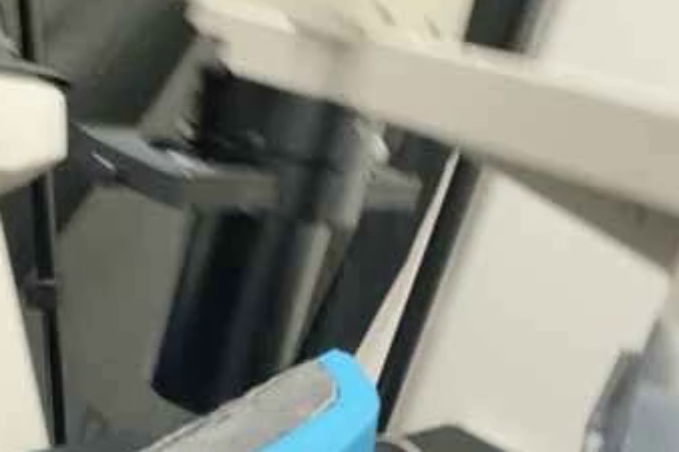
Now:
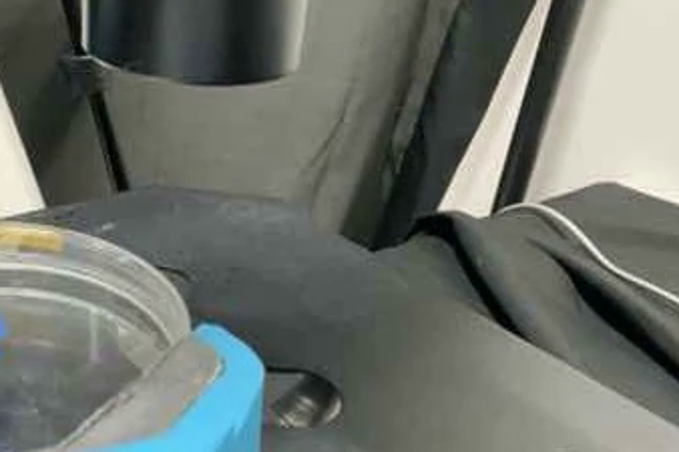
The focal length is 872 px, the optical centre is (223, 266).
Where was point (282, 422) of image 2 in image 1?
out of view
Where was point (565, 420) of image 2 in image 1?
out of view
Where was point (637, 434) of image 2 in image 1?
out of view
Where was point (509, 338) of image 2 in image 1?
out of view
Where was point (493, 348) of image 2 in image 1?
out of view
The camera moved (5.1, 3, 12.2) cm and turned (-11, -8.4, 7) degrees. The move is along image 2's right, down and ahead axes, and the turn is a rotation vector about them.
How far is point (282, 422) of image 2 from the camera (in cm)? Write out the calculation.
In image 1: out of view, so can't triangulate
Estimated depth ≈ 21.6 cm
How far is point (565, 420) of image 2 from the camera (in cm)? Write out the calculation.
In image 1: out of view, so can't triangulate
Estimated depth ≈ 22.0 cm
